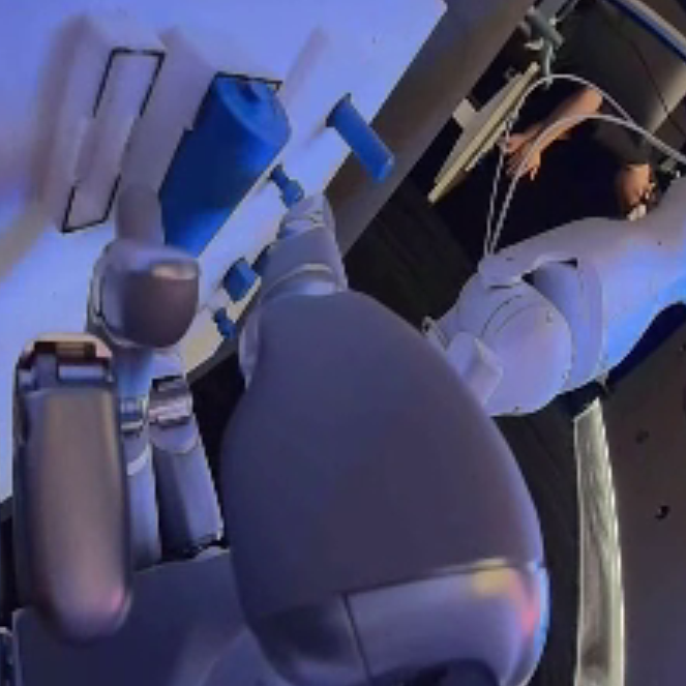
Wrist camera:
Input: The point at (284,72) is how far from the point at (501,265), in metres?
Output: 0.241 metres or so.
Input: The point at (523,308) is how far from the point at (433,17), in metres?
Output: 0.185 metres or so.
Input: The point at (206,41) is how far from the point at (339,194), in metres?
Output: 0.329 metres or so.
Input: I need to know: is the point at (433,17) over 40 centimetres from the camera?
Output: nope
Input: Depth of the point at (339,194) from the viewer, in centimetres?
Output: Depth: 43.6 centimetres.
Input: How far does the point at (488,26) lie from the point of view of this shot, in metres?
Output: Looks like 0.432 metres.
